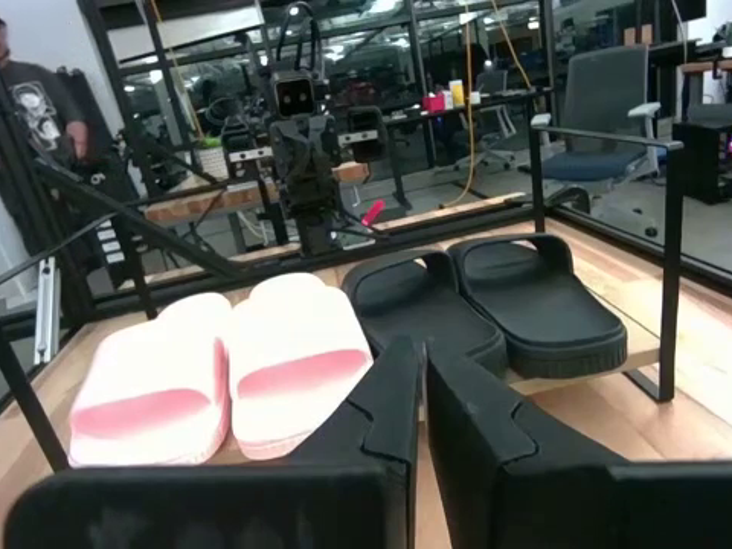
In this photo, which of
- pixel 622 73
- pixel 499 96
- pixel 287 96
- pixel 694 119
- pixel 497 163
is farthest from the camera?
pixel 497 163

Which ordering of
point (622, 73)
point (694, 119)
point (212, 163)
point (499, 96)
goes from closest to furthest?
point (212, 163), point (622, 73), point (694, 119), point (499, 96)

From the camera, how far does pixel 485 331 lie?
0.316 meters

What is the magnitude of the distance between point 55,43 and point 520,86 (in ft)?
12.178

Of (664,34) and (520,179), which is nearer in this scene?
(664,34)

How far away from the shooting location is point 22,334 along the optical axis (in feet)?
2.404

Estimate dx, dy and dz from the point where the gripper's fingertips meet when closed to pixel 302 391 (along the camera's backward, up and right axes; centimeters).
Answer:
(-20.8, -5.6, -5.4)

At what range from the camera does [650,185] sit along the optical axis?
360.8 centimetres

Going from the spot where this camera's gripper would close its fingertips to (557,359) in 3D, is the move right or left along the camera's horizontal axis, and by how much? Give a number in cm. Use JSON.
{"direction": "right", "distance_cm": 9.8}

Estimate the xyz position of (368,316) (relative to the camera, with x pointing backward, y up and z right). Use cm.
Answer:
(-37.9, -3.2, 0.2)

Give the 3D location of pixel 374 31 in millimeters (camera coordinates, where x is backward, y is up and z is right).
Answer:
(-4484, 2218, 81)

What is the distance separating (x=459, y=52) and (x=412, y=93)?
1.892ft

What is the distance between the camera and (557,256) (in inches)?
15.42

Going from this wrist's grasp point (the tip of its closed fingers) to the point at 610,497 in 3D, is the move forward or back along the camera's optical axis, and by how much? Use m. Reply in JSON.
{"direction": "back", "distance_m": 0.073}

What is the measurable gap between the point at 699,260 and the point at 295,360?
0.441 metres

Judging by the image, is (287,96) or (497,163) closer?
(287,96)

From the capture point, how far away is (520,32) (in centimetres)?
453.0

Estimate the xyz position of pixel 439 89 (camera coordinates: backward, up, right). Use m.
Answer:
(-4.509, 1.702, 0.683)

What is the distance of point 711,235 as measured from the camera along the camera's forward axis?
2.680 metres

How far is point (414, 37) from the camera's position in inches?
177.62

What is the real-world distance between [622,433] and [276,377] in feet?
0.761

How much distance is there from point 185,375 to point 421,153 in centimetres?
470.5

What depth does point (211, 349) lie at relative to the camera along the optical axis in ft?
1.155

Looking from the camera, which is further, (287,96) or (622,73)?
(622,73)

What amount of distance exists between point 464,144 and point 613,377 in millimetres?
4656

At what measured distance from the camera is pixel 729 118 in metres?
3.085

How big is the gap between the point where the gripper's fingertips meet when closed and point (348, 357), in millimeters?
209
